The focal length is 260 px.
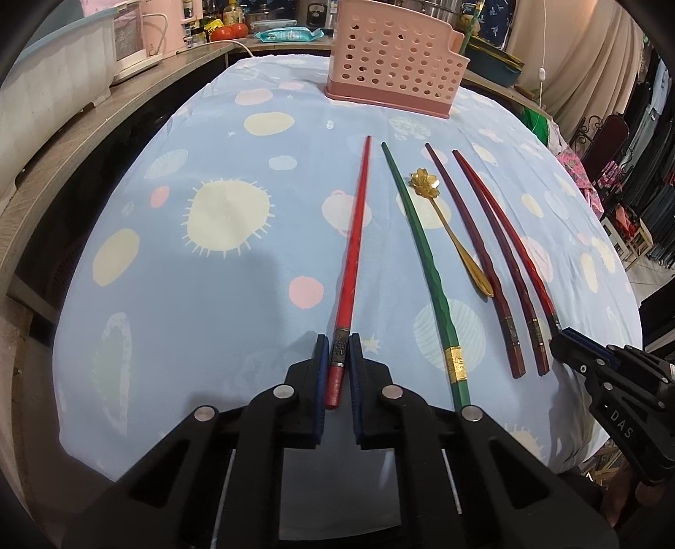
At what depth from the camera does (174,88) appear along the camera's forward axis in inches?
11.60

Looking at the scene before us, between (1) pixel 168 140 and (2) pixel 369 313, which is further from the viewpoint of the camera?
(1) pixel 168 140

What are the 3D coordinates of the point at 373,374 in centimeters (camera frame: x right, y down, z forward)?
(1.4, 3.8, 9.2)

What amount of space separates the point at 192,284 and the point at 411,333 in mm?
129

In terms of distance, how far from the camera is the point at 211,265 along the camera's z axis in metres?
0.143

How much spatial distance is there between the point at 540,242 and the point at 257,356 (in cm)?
26.0

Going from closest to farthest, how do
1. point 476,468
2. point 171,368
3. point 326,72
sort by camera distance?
point 476,468 → point 171,368 → point 326,72

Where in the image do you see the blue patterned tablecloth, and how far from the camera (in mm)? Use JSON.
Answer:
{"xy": [203, 296], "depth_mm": 132}

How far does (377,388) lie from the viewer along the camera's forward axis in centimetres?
8.5

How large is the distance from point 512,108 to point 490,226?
3.138 feet

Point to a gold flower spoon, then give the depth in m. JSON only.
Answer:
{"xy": [450, 228], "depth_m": 0.183}

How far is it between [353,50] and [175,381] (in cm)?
36.1

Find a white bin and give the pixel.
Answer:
(55, 76)

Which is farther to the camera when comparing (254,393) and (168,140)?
(168,140)

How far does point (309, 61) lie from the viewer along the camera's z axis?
399mm

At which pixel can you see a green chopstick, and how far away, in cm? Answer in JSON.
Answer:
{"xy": [422, 254], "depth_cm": 16.4}

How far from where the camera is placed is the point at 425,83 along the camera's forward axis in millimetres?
265

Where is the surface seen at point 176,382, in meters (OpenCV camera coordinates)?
(-0.083, 0.056, 0.106)

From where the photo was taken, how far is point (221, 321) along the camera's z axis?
0.416 feet

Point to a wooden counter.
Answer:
(63,139)

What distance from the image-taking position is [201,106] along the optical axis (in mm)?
254

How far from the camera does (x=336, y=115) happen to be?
0.840ft

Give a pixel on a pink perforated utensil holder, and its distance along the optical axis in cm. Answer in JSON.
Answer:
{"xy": [392, 59], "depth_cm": 23.5}
